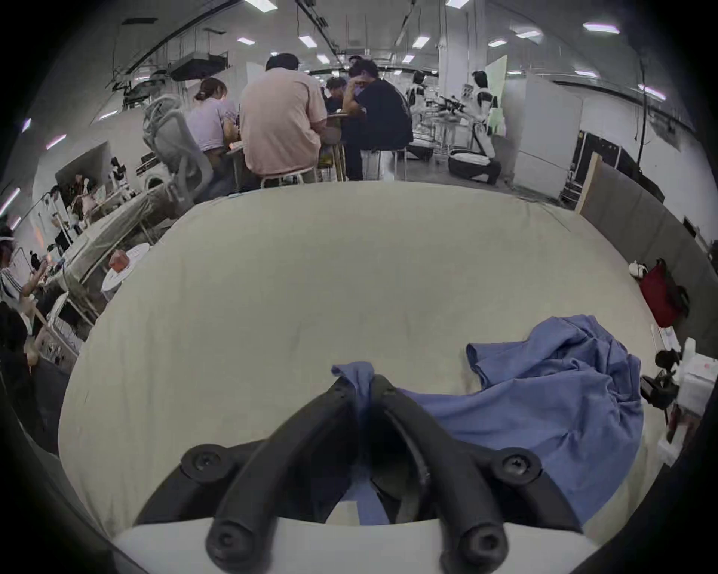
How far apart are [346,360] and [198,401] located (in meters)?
0.218

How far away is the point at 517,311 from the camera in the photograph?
11.81 inches

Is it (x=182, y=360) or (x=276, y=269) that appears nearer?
(x=182, y=360)

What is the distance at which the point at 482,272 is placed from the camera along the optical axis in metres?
0.371

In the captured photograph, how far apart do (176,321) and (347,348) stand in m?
0.331

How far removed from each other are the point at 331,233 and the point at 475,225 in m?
0.379

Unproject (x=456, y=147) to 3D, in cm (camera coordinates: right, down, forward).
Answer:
(158.2, -230.3, 276.8)

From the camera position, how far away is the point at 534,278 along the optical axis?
0.356 meters

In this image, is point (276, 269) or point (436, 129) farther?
point (436, 129)

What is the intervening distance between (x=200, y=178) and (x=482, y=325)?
155.4 centimetres

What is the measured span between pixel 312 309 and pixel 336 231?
23.3 centimetres

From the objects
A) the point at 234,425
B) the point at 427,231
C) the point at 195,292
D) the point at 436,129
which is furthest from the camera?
the point at 436,129

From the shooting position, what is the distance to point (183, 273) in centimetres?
40.1

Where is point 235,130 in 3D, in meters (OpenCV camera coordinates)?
(-0.830, -1.051, 1.010)

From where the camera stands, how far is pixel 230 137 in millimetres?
1018

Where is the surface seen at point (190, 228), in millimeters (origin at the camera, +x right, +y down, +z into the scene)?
(-597, -208, 579)

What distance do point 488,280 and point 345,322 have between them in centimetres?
27.7

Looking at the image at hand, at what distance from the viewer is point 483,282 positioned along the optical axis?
0.352m

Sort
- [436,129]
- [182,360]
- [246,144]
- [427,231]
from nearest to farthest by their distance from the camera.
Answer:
[182,360], [427,231], [246,144], [436,129]

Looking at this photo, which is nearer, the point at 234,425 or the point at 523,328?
the point at 234,425

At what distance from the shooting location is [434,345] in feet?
0.886

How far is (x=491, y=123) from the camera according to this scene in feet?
6.714

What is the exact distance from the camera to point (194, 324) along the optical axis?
29.8 cm
